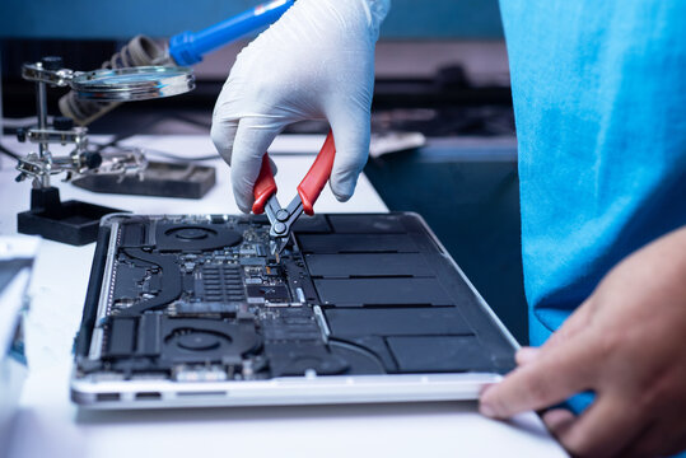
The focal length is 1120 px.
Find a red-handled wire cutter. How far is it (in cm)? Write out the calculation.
Location: (298, 201)
Opposite edges: (270, 249), (332, 134)
Span in pixels = √((332 − 270)² + (249 − 134)²) = 131 px
True span ≈ 9.1 cm
Distance = focal length × true span ÷ span in pixels = 1120 × 9.1 ÷ 131 = 77.8 cm
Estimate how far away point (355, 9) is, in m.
0.82
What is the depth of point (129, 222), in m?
0.81
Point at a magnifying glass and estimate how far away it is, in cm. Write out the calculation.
Location: (133, 83)
Opposite edges: (70, 85), (194, 80)
Span in pixels = √((194 − 70)² + (85 − 80)²) = 124 px
True span ≈ 8.8 cm
Distance = focal length × true span ÷ span in pixels = 1120 × 8.8 ÷ 124 = 79.5 cm
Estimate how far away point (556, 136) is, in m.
0.76
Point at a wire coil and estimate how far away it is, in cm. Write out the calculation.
Location: (117, 61)
Opposite edges: (68, 116), (155, 42)
Span in pixels = √((155 − 68)² + (116 − 42)²) = 114 px
True span ≈ 9.7 cm
Distance = focal length × true span ÷ span in pixels = 1120 × 9.7 ÷ 114 = 95.3 cm
